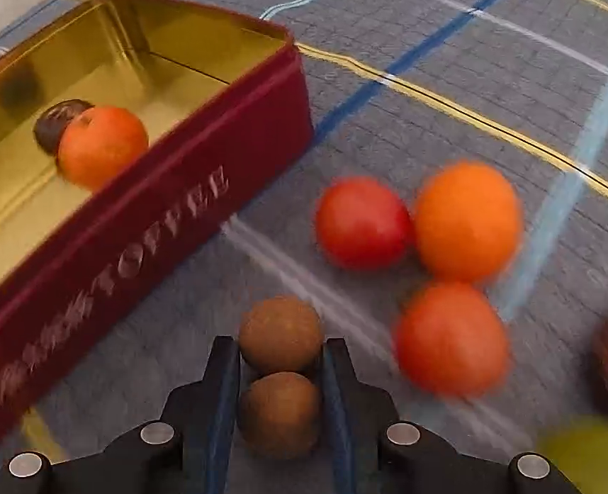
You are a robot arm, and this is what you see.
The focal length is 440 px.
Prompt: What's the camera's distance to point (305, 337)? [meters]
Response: Approximately 0.116 m.

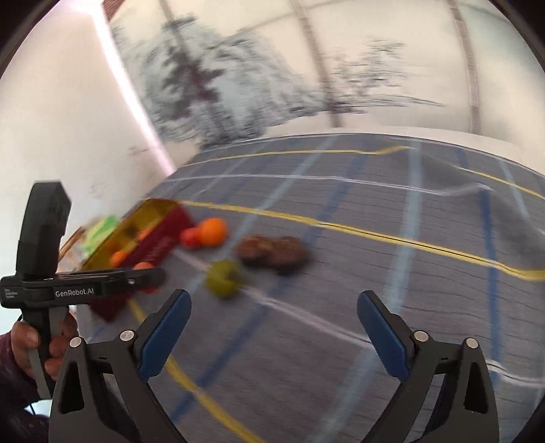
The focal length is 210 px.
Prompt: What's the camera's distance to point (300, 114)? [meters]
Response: Approximately 0.667 m.

